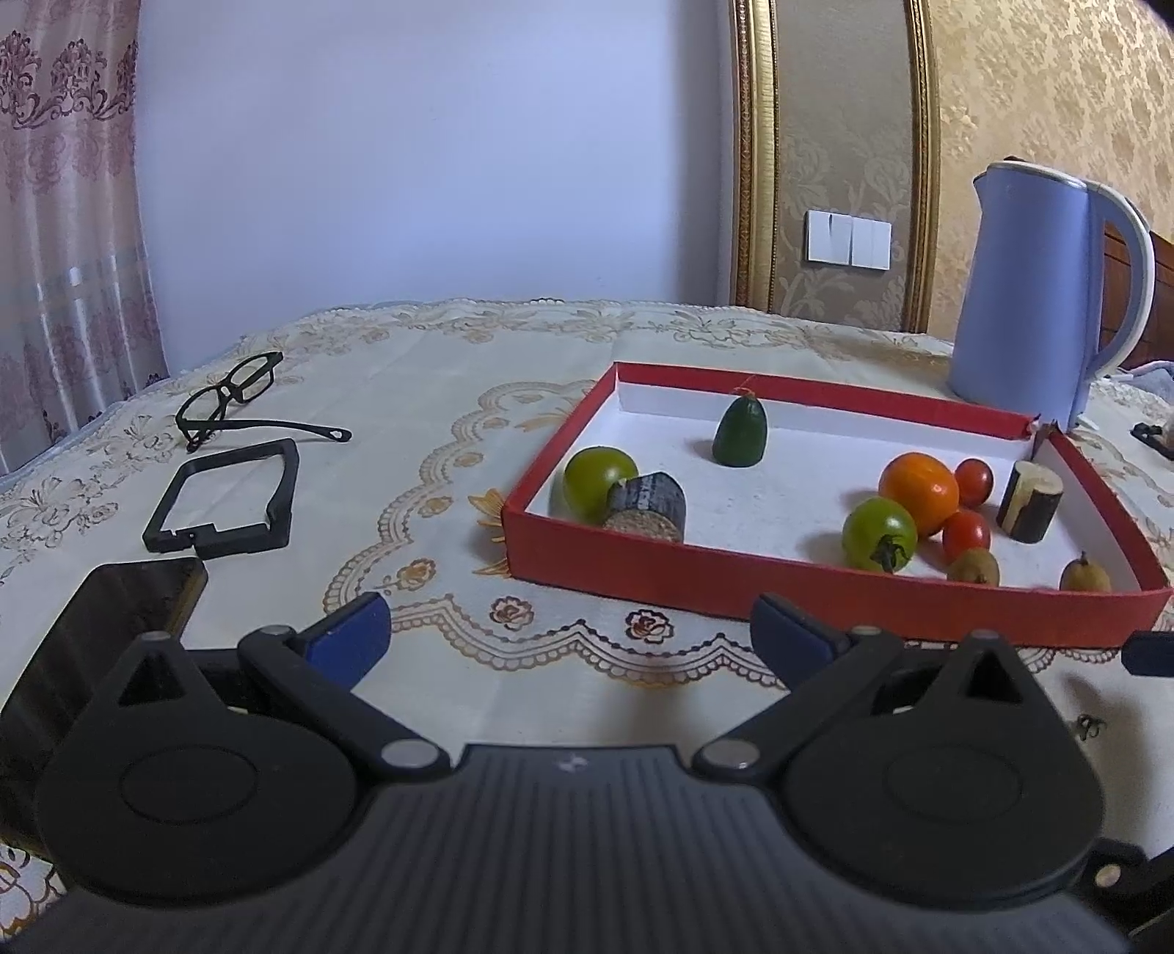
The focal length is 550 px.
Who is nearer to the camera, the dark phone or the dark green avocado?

dark phone

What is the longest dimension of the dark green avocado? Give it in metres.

0.042

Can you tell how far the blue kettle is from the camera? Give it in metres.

0.336

